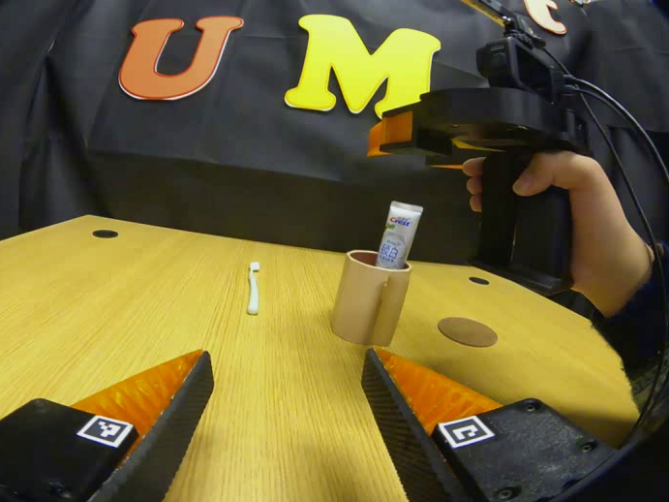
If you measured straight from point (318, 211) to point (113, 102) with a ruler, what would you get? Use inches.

Somewhere around 23.2 in.

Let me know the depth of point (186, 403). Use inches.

3.9 in, roughly.

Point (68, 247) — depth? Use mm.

I'd estimate 363 mm.

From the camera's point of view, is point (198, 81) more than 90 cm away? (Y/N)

N

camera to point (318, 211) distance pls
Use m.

Its depth is about 0.665 m.

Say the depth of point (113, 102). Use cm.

About 51.7 cm.

